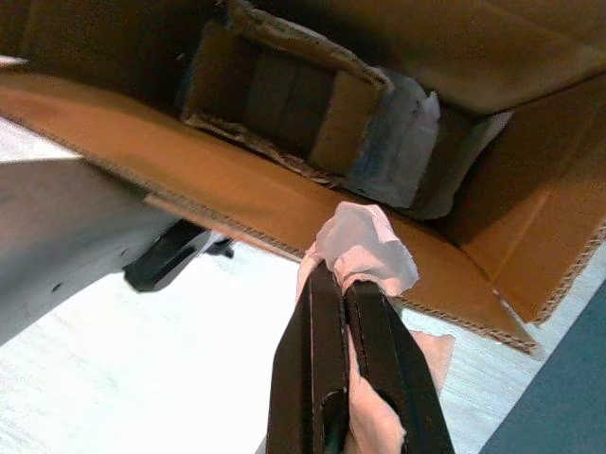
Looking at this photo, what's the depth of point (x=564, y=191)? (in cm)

25.0cm.

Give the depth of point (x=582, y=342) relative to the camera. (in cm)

51.0cm.

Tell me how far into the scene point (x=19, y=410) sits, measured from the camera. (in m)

0.697m.

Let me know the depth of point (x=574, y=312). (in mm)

510mm.

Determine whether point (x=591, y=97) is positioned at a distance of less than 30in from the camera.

Yes.

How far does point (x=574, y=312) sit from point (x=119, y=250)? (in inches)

22.0in.

